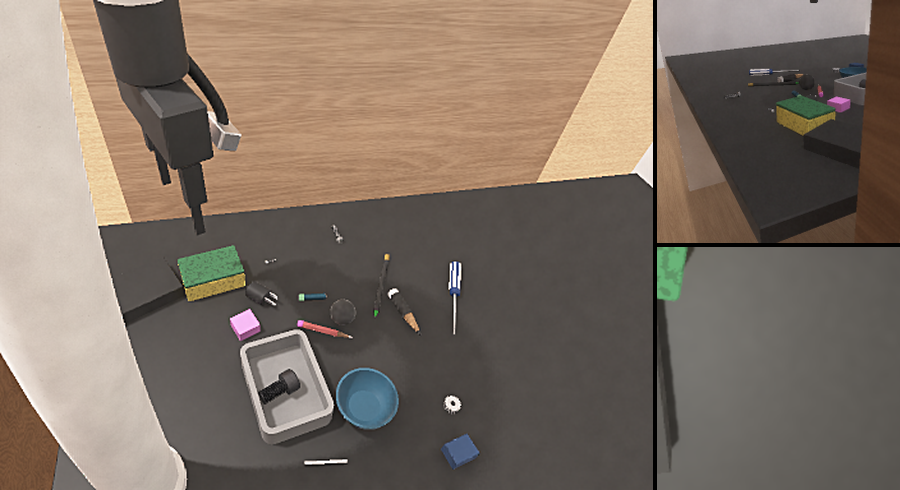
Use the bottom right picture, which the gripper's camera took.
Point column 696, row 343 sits 298 millimeters from the camera.
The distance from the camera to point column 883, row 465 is 359 millimeters.
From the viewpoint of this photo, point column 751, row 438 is 333 millimeters away.
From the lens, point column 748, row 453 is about 338 millimeters away.
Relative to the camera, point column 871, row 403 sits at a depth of 337 millimeters.
